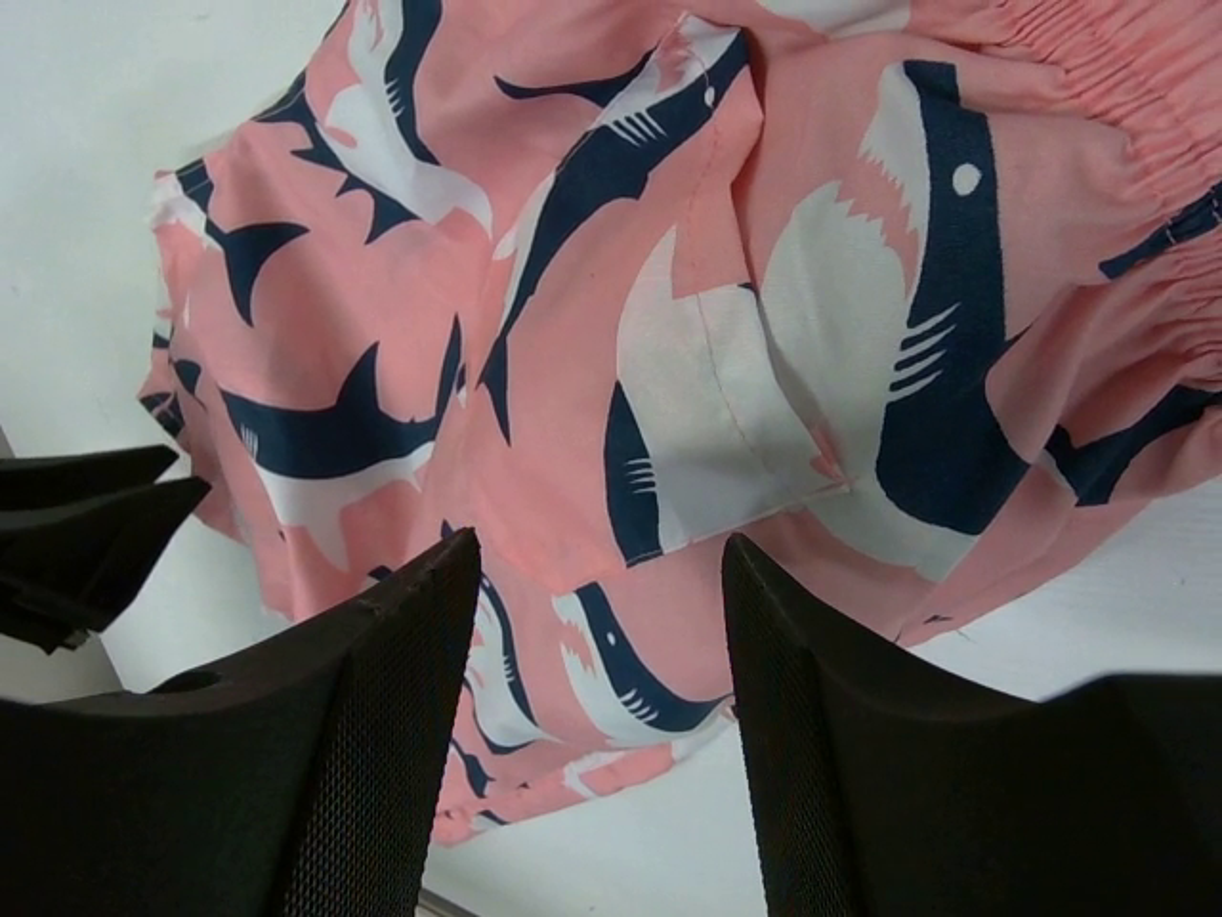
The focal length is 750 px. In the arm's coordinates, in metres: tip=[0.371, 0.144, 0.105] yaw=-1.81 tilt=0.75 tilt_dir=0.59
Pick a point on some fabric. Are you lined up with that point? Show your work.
Fabric: at (573, 287)
Where the gripper would land if lowered vertically: (653, 511)
Offset right in the picture: about -0.030 m
Offset up in the picture: about 0.044 m
Picture right, in the arm's axes = (cos(yaw), sin(yaw)) = (cos(-1.81), sin(-1.81)) = (-0.237, -0.972)
Picture up, in the arm's axes = (-sin(yaw), cos(yaw)) = (0.972, -0.237)
Move = offset right * picture right + offset up * picture up = -0.030 * (-0.237, -0.972) + 0.044 * (0.972, -0.237) = (0.050, 0.019) m
Goal = tip + move = (0.371, 0.144) + (0.050, 0.019) = (0.421, 0.163) m
Length of the move = sqrt(0.050^2 + 0.019^2) = 0.053 m
Lined up (within 0.02 m)? 0.053 >= 0.02, so no
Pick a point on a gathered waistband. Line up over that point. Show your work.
Gathered waistband: at (1070, 77)
Where the gripper would land if lowered vertically: (653, 511)
Offset right in the picture: about 0.064 m
Offset up in the picture: about 0.084 m
Picture right, in the arm's axes = (cos(yaw), sin(yaw)) = (cos(-1.81), sin(-1.81)) = (-0.237, -0.972)
Picture up, in the arm's axes = (-sin(yaw), cos(yaw)) = (0.972, -0.237)
Move = offset right * picture right + offset up * picture up = 0.064 * (-0.237, -0.972) + 0.084 * (0.972, -0.237) = (0.066, -0.082) m
Goal = tip + move = (0.371, 0.144) + (0.066, -0.082) = (0.437, 0.062) m
Length of the move = sqrt(0.066^2 + (-0.082)^2) = 0.105 m
Lined up before the move (within 0.02 m)? 0.105 >= 0.02, so no
